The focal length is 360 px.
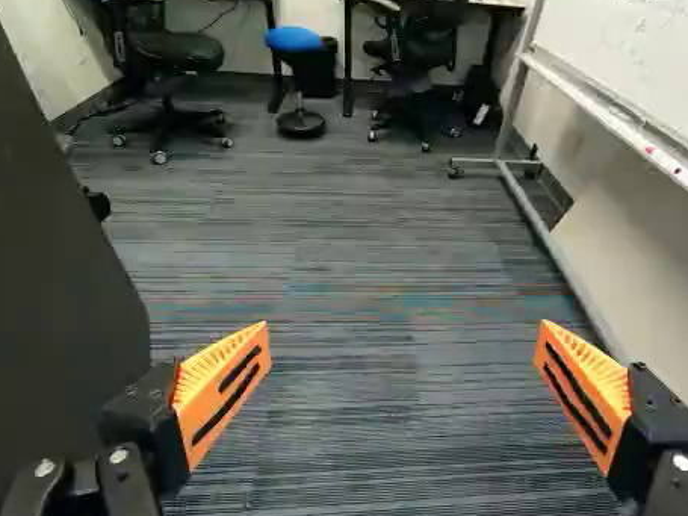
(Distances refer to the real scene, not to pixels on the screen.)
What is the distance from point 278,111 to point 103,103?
45.39 inches

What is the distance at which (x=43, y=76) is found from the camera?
219.9 cm

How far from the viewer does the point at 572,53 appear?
1.221m

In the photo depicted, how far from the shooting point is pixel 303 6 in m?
2.698

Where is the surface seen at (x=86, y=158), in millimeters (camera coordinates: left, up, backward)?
(1382, 549, -2123)

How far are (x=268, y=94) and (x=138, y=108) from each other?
900mm

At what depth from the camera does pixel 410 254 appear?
1.515 m

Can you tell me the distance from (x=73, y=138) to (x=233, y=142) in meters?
0.893

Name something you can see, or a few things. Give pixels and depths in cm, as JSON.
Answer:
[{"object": "desks", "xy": [498, 0], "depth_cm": 228.8}]

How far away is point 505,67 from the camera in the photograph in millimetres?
2463

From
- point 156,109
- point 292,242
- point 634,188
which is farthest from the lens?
point 156,109

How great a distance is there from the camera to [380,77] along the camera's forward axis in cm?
301.5

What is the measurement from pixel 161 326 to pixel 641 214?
63.88 inches

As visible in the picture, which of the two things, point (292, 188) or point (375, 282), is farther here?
point (292, 188)

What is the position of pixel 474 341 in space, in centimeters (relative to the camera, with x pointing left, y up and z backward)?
(-44.5, -28.1, -118.3)

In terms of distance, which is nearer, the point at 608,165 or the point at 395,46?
the point at 608,165

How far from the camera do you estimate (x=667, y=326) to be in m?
0.927

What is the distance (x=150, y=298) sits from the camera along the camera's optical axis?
1359mm
